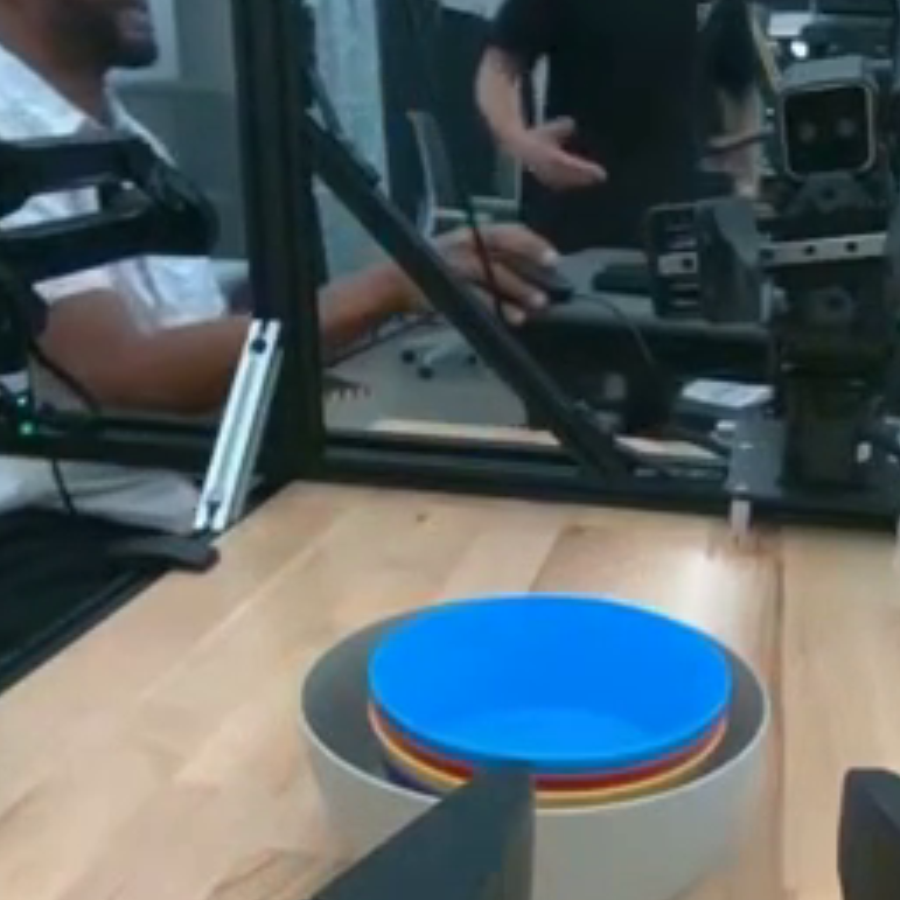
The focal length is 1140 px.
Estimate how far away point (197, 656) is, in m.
0.535
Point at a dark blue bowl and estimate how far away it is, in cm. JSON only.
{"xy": [548, 681], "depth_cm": 42.1}
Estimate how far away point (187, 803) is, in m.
0.424
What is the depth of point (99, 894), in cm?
37.2
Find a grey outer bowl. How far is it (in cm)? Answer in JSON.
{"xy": [625, 852], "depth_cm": 33.7}
